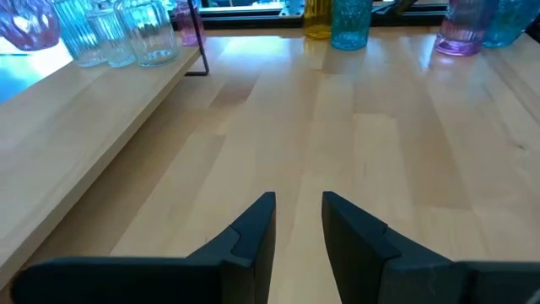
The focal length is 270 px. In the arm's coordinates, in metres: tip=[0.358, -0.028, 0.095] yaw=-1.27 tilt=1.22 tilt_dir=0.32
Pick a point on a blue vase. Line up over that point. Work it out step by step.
Blue vase: pixel (355, 37)
Where the gripper would land: below the picture
Gap right in the picture ~ 0.124 m
Gap up in the picture ~ 0.397 m
Picture right, in the arm's axes = (cos(yaw), sin(yaw)) = (cos(-1.27), sin(-1.27)) = (0.296, -0.955)
Picture up, in the arm's axes = (-sin(yaw), cos(yaw)) = (0.955, 0.296)
Move = gap right * picture right + gap up * picture up = 0.124 * (0.296, -0.955) + 0.397 * (0.955, 0.296) = (0.416, -0.001) m
New position = tip + move = (0.358, -0.028) + (0.416, -0.001) = (0.774, -0.029) m
Distance to move = sqrt(0.416**2 + (-0.001)**2) = 0.416 m
Already lined up (within 0.02 m)? 0.416 >= 0.02, so no
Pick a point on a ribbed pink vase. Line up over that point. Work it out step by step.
Ribbed pink vase: pixel (469, 13)
Where the gripper would land: below the picture
Gap right in the picture ~ 0.265 m
Gap up in the picture ~ 0.346 m
Picture right, in the arm's axes = (cos(yaw), sin(yaw)) = (cos(-1.27), sin(-1.27)) = (0.296, -0.955)
Picture up, in the arm's axes = (-sin(yaw), cos(yaw)) = (0.955, 0.296)
Move = gap right * picture right + gap up * picture up = 0.265 * (0.296, -0.955) + 0.346 * (0.955, 0.296) = (0.409, -0.151) m
New position = tip + move = (0.358, -0.028) + (0.409, -0.151) = (0.767, -0.179) m
Distance to move = sqrt(0.409**2 + (-0.151)**2) = 0.436 m
Already lined up (within 0.02 m)? 0.436 >= 0.02, so no
